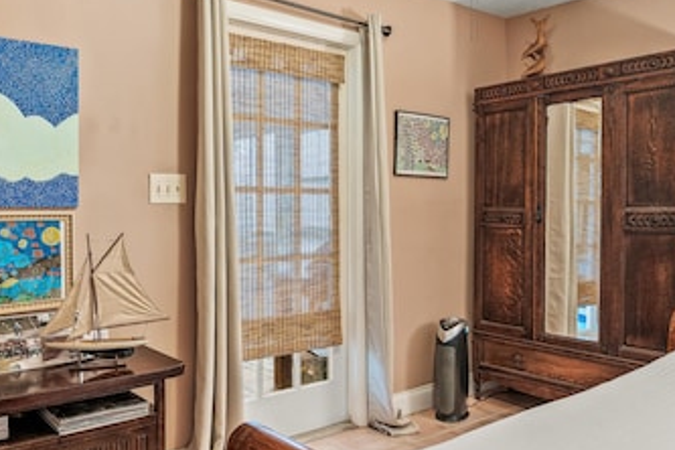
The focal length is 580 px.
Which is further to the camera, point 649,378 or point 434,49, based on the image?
point 434,49

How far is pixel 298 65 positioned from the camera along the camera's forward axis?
306 cm

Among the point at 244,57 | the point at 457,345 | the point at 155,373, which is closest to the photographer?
the point at 155,373

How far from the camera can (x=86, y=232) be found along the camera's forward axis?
2250 millimetres

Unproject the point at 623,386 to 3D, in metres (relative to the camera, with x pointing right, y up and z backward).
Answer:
(0.86, -0.49, -1.97)

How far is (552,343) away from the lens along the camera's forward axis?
3.49 m

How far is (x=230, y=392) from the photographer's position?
2.64 m

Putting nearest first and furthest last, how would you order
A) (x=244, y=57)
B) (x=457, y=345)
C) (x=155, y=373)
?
(x=155, y=373)
(x=244, y=57)
(x=457, y=345)

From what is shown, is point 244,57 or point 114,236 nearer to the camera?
point 114,236

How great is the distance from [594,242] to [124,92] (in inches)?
101

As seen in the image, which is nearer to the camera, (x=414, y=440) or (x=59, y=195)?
(x=59, y=195)

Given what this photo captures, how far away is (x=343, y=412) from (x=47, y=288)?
191cm

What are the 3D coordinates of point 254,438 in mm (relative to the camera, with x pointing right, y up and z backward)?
(-175, -432, -1169)

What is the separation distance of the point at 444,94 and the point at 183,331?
2.25 metres

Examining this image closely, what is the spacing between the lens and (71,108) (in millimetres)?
2166

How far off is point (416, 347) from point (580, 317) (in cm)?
91

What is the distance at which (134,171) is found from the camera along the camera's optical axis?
2.40 metres

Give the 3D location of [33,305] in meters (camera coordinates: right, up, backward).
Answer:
(-1.18, -0.31, -2.08)

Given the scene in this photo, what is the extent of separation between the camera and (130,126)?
2.38 metres

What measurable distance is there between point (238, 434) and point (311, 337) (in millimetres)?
1980

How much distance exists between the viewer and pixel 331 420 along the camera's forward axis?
10.9 ft

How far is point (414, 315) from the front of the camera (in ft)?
12.0

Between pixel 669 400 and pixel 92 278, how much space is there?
1839 mm
